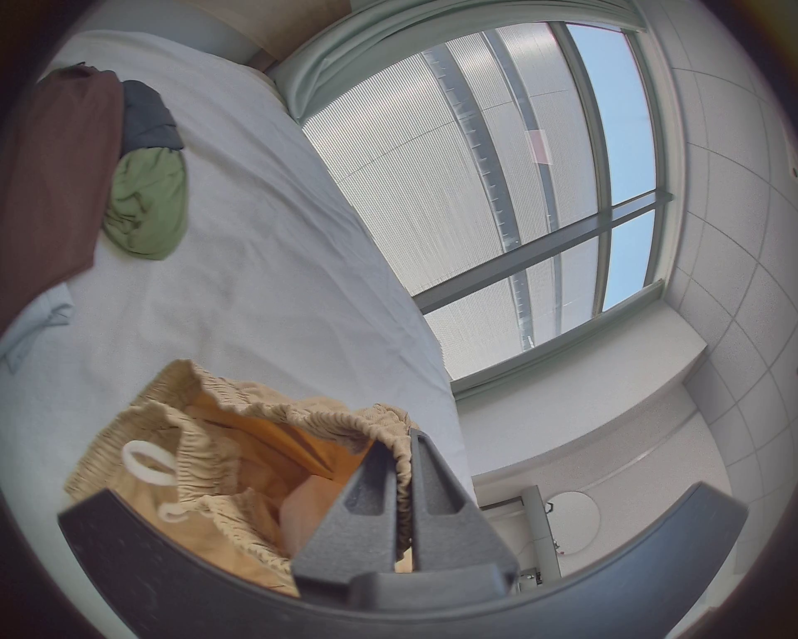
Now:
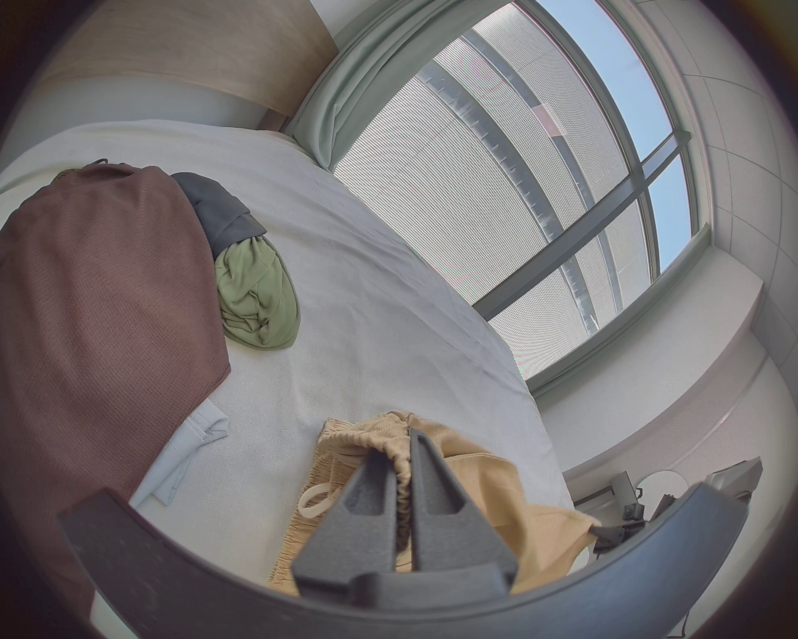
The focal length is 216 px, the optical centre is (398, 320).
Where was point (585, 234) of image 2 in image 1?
[540, 253]
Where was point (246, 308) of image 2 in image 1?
[127, 208]
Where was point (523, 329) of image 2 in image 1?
[457, 331]
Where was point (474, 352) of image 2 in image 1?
[394, 335]
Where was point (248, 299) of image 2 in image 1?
[131, 200]
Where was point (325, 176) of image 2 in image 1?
[290, 125]
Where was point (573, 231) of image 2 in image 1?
[529, 247]
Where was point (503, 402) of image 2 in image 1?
[413, 392]
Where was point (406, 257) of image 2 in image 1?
[348, 226]
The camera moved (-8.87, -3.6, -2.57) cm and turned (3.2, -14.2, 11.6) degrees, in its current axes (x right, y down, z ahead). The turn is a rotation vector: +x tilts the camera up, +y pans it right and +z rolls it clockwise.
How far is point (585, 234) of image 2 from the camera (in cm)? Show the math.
Match in image 1: (540, 253)
Lens distortion: too large to triangulate
Estimated depth ≈ 106.1 cm
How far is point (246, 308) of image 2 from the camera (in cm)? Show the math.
Match in image 1: (127, 208)
Lens distortion: too large to triangulate
Estimated depth ≈ 18.9 cm
